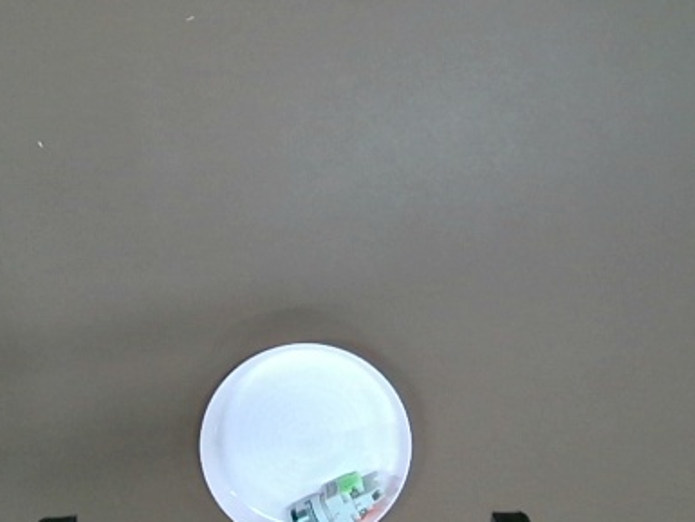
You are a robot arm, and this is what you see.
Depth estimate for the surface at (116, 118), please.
Roughly 23.4 in.
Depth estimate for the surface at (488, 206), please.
Roughly 24.2 in.
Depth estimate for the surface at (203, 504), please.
Roughly 24.6 in.
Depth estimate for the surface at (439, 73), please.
Roughly 23.8 in.
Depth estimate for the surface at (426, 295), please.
Roughly 24.4 in.
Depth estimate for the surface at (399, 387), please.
Roughly 24.6 in.
